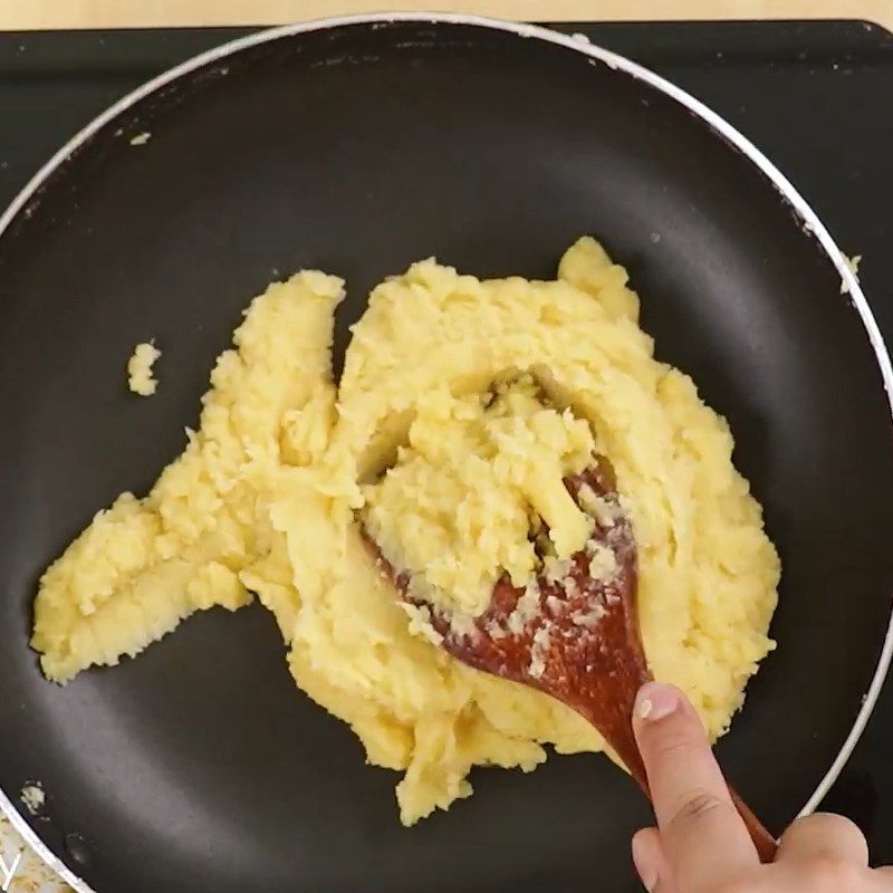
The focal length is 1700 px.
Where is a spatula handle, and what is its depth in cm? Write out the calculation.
Location: (740, 805)
Opposite edges: (614, 746), (777, 846)
Span in the image = sqrt((777 - 614)^2 + (846 - 746)^2) = 191 px
Real span ≈ 4.6 cm
Depth = focal length * real span / span in the image = 1700 * 4.6 / 191 = 40.9 cm
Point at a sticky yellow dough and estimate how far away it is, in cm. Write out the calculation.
Location: (335, 457)
Opposite edges: (50, 568), (742, 490)
Span in the image = sqrt((742 - 50)^2 + (568 - 490)^2) = 696 px
Real span ≈ 19.6 cm
Depth = focal length * real span / span in the image = 1700 * 19.6 / 696 = 47.9 cm
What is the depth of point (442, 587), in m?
0.464
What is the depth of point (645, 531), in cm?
46.6
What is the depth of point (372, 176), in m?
0.484
